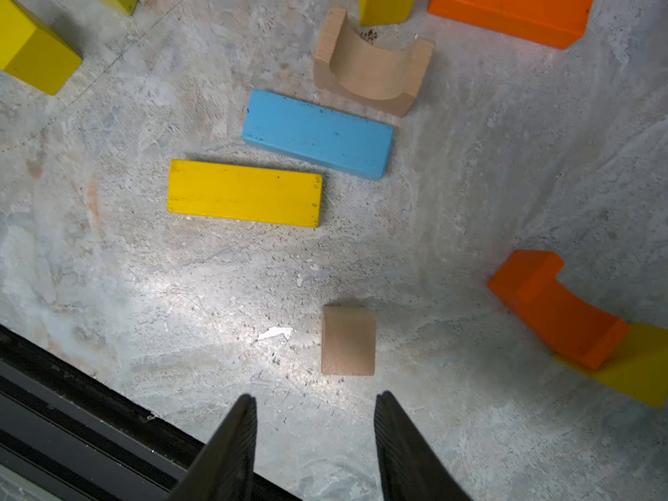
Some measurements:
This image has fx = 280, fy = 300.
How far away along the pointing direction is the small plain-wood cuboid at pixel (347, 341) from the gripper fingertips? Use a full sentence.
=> In the gripper's forward direction, the gap from the tips to the small plain-wood cuboid at pixel (347, 341) measures 0.055m.
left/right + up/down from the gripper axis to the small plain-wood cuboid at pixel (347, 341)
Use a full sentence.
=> The sideways and vertical offset from the gripper's axis to the small plain-wood cuboid at pixel (347, 341) is 0.022m right and 0.024m down.
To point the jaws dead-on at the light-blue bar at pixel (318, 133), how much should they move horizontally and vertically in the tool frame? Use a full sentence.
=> The sideways and vertical offset from the gripper's axis to the light-blue bar at pixel (318, 133) is 0.006m right and 0.070m up.
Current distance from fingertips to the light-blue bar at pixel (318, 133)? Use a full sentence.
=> The distance separating the light-blue bar at pixel (318, 133) from the fingertips is 0.134m.
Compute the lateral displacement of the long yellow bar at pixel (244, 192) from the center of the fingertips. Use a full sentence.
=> The sideways correction needed to align the end effector with the long yellow bar at pixel (244, 192) is 0.038m left.
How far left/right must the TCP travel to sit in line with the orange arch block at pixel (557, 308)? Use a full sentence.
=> The left/right displacement of the orange arch block at pixel (557, 308) relative to the tool tip is 0.144m right.
